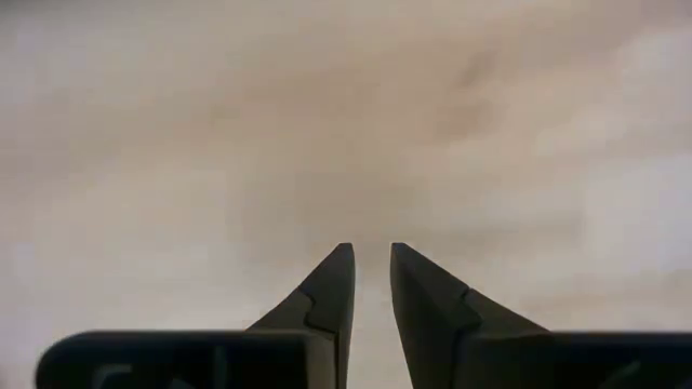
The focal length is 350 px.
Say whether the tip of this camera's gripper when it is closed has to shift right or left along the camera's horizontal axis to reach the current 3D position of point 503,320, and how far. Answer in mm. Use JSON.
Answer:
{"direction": "right", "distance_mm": 17}

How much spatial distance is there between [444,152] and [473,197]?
0.070ft

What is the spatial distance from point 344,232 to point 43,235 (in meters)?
0.131

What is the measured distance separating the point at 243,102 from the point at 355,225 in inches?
2.68

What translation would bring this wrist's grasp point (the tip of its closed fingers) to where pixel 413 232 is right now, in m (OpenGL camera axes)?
(0.018, 0.003, -0.035)

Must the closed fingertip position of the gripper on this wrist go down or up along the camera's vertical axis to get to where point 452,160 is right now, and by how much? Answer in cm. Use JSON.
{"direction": "up", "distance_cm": 3.3}

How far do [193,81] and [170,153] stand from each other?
0.103 ft

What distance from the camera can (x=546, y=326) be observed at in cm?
14.3

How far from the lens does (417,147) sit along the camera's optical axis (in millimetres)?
142

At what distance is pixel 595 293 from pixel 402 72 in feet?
0.388

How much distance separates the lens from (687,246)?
0.139 m

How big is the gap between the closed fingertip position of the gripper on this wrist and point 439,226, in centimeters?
4.4

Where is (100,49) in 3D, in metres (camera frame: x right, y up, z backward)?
(-0.102, 0.061, -0.145)

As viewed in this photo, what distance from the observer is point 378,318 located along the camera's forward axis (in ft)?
0.483

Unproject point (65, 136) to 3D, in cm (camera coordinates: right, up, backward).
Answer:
(-11.9, 2.5, -14.8)

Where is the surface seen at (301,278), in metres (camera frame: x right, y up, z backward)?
(-0.018, -0.035, -0.148)

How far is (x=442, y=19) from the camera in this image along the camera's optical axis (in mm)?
139

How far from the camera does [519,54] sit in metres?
0.138

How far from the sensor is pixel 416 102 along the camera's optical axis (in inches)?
5.55

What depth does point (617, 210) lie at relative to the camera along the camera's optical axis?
13.9 centimetres

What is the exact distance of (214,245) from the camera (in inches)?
5.85

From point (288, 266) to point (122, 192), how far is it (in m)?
0.077
